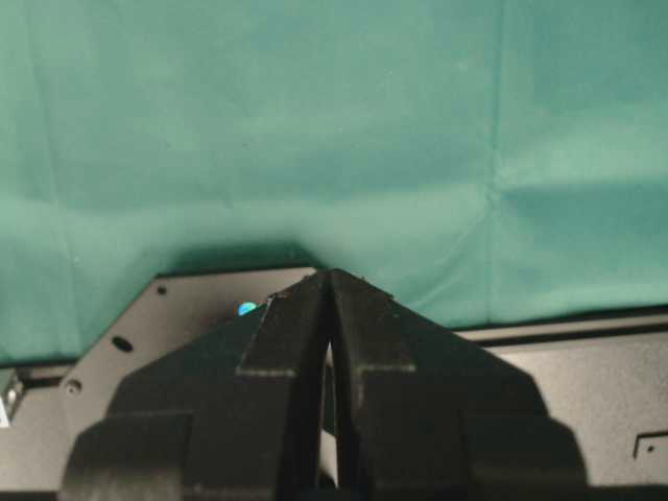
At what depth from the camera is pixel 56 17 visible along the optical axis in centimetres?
32.3

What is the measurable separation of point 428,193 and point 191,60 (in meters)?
0.144

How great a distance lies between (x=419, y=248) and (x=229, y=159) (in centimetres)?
11.9

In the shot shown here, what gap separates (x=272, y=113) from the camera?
13.85 inches

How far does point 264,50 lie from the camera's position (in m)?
0.340

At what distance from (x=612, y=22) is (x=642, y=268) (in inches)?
5.84

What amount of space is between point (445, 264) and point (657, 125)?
14.0 cm

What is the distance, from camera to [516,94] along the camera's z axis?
1.189ft

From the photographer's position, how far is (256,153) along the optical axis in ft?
1.177

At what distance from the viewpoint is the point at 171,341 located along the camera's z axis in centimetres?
37.4

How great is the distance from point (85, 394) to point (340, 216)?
6.89 inches

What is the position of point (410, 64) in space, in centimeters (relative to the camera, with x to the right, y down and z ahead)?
(4.2, -10.1, 35.0)

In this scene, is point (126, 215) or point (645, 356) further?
point (645, 356)

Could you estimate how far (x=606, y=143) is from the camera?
379 millimetres

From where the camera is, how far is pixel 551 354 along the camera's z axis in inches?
16.76

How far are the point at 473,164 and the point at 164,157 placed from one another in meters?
0.167

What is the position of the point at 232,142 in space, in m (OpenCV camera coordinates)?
(-0.051, -0.062, 0.355)

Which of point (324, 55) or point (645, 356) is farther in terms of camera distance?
point (645, 356)

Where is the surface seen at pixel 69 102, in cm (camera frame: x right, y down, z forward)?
(-13.0, -7.9, 33.8)

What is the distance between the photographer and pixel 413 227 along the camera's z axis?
38.5 cm

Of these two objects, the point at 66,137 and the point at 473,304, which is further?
the point at 473,304
